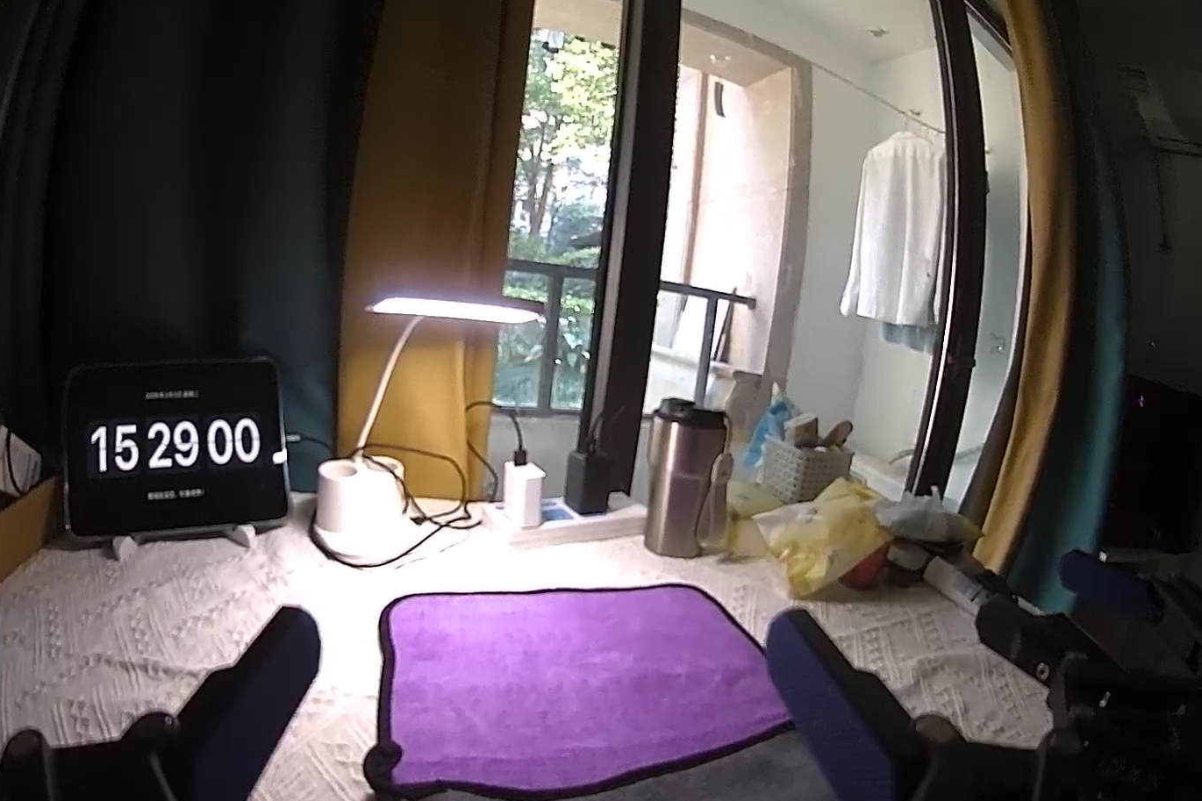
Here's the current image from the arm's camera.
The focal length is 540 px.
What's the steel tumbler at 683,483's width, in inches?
3

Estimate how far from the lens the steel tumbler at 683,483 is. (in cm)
55

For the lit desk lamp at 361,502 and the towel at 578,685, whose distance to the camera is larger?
lit desk lamp

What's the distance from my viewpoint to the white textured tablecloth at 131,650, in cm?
29

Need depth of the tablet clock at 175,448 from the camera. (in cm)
46

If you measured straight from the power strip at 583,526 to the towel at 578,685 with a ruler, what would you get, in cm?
25

